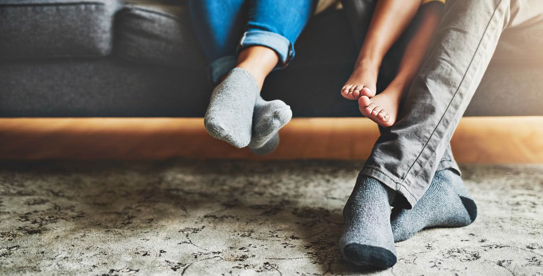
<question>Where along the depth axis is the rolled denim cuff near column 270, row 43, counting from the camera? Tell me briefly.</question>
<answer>Roughly 4.9 ft.</answer>
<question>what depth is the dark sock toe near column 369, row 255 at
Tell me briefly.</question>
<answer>About 3.6 ft.</answer>
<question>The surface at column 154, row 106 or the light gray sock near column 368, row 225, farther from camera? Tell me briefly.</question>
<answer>I think the surface at column 154, row 106.</answer>
